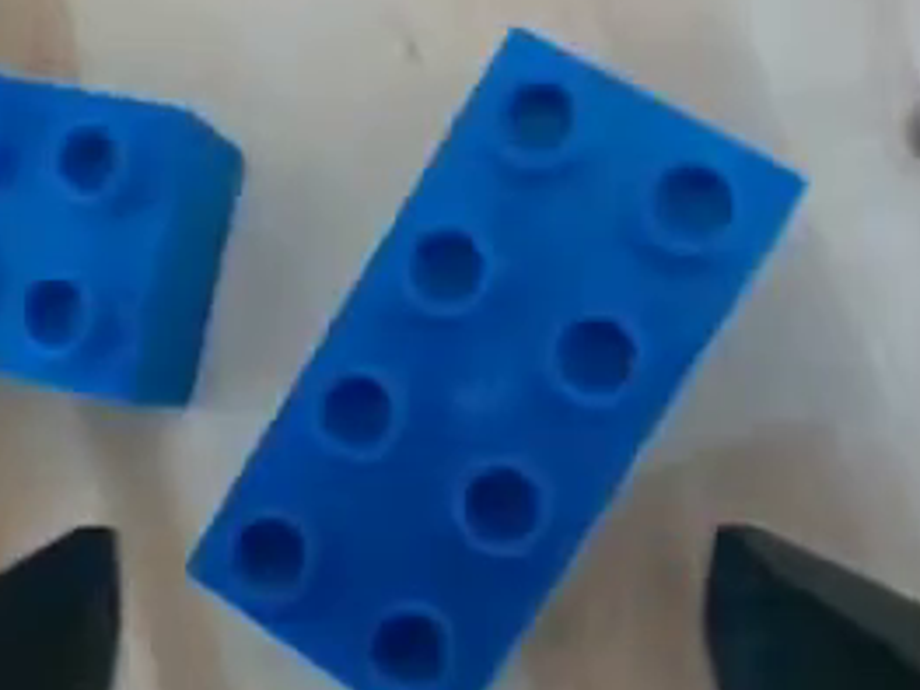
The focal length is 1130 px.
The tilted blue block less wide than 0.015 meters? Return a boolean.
false
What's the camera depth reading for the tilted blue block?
0.097 meters
